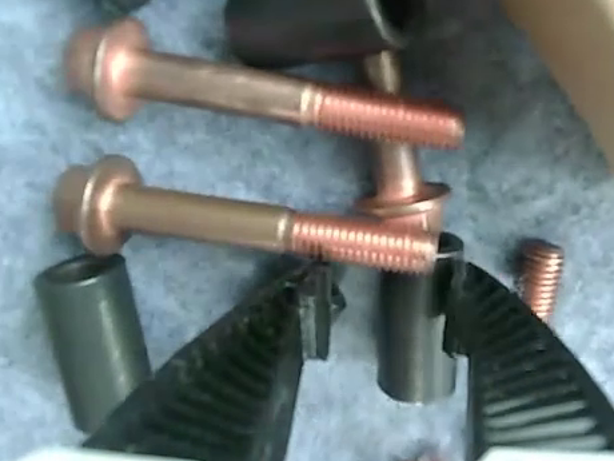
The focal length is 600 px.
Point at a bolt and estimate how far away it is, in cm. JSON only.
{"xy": [103, 202], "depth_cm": 11.7}
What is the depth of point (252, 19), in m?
0.109
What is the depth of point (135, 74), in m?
0.112
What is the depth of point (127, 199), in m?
0.118
